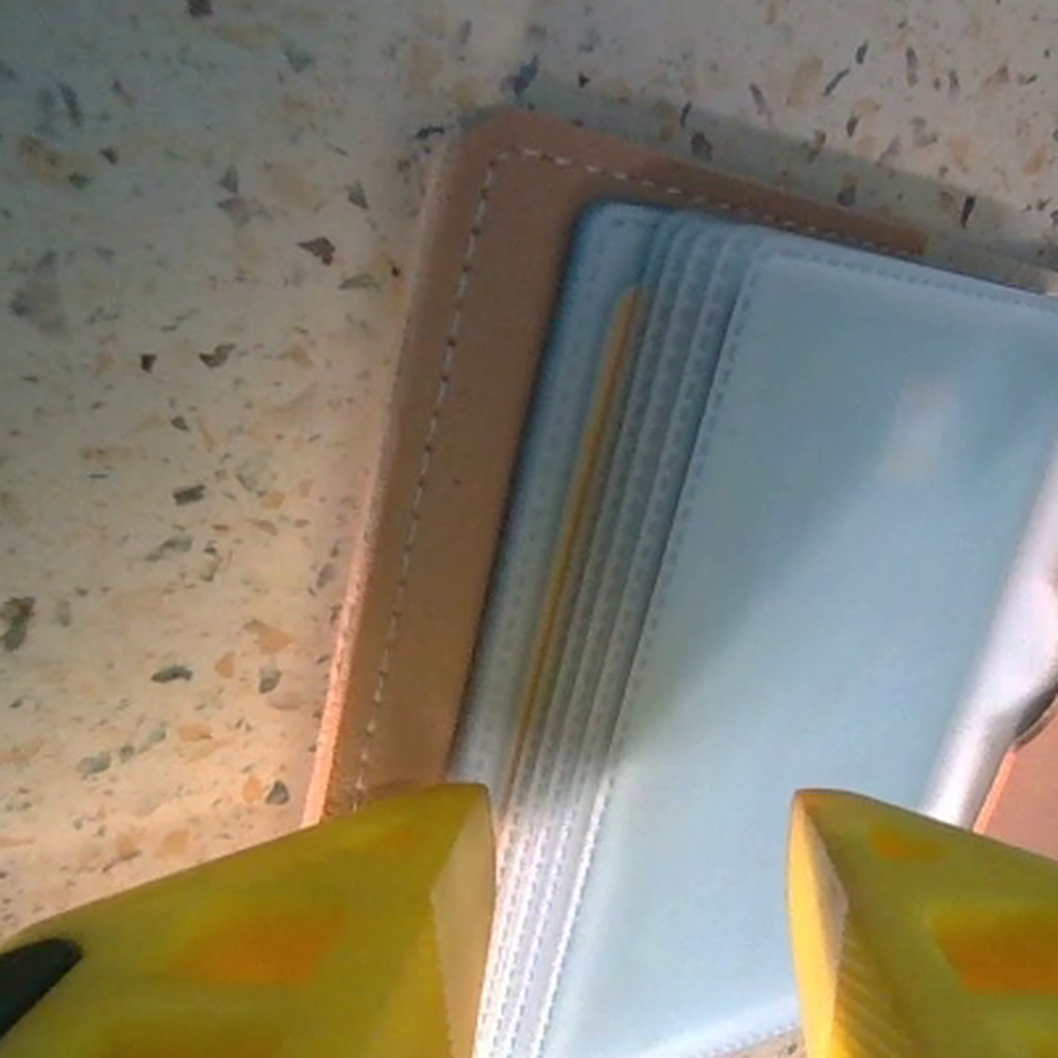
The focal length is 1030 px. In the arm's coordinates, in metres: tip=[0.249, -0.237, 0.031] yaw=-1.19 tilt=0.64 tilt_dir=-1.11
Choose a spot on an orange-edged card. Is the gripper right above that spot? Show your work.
Orange-edged card: at (581, 523)
Going straight down, the gripper lands at: (595, 798)
Error right in the picture ≈ 0.002 m
Error up in the picture ≈ 0.028 m
Picture right, in the arm's axes = (cos(yaw), sin(yaw)) = (cos(-1.19), sin(-1.19)) = (0.372, -0.928)
Picture up, in the arm's axes = (-sin(yaw), cos(yaw)) = (0.928, 0.372)
Move = error right × picture right + error up × picture up = 0.002 × (0.372, -0.928) + 0.028 × (0.928, 0.372) = (0.027, 0.009) m
Target = tip + move = (0.249, -0.237) + (0.027, 0.009) = (0.276, -0.228) m
Distance to move = √(0.027² + 0.009²) = 0.028 m
Lined up (within 0.02 m)? 0.028 ≥ 0.02, so no
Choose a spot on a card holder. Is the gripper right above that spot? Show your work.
Card holder: at (837, 600)
Going straight down, the gripper lands at: (595, 798)
Error right in the picture ≈ 0.029 m
Error up in the picture ≈ 0.013 m
Picture right, in the arm's axes = (cos(yaw), sin(yaw)) = (cos(-1.19), sin(-1.19)) = (0.372, -0.928)
Picture up, in the arm's axes = (-sin(yaw), cos(yaw)) = (0.928, 0.372)
Move = error right × picture right + error up × picture up = 0.029 × (0.372, -0.928) + 0.013 × (0.928, 0.372) = (0.023, -0.022) m
Target = tip + move = (0.249, -0.237) + (0.023, -0.022) = (0.272, -0.259) m
Distance to move = √(0.023² + (-0.022)²) = 0.032 m
Lined up (within 0.02 m)? 0.032 ≥ 0.02, so no
